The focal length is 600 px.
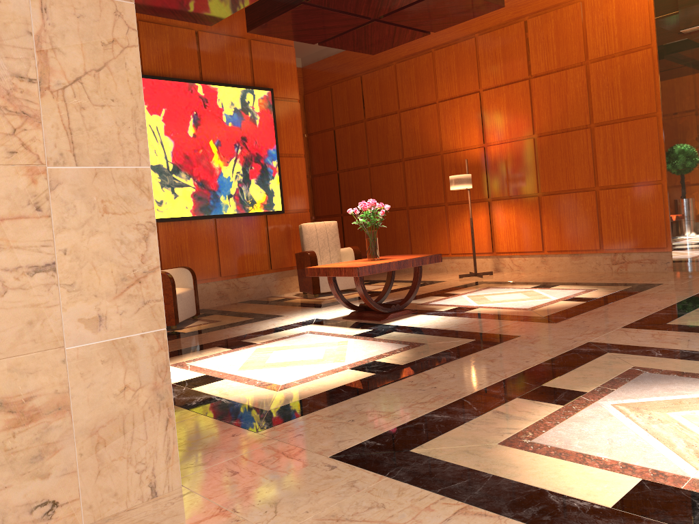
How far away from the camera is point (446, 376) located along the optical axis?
3.44 m

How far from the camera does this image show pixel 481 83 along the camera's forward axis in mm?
8798

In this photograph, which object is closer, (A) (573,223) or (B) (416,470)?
(B) (416,470)

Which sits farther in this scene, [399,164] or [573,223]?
[399,164]

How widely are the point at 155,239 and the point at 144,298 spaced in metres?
0.22

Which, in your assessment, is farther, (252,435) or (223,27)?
(223,27)

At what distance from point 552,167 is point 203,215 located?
15.2 ft

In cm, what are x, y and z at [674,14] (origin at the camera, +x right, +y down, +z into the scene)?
(372, -256, 693)

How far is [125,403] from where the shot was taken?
6.95 ft

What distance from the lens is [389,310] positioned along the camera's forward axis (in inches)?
222

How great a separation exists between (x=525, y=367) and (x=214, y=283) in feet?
16.6

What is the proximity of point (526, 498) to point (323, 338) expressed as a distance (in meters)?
3.09

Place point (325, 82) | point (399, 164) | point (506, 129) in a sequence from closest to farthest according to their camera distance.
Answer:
1. point (506, 129)
2. point (399, 164)
3. point (325, 82)

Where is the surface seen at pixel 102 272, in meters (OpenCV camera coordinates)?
(-0.85, 0.12, 2.08)

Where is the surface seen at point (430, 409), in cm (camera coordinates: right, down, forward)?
(39, 82, 289)

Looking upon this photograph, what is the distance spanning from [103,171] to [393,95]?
8.38 m

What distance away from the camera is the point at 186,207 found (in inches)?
292

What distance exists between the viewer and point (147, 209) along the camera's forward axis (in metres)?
2.20

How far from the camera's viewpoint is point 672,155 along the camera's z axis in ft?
23.2

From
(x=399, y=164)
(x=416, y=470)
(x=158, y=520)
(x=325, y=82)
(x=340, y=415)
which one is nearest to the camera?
(x=158, y=520)

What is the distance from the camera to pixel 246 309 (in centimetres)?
720

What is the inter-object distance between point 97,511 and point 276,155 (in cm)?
669

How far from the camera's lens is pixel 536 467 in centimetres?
215
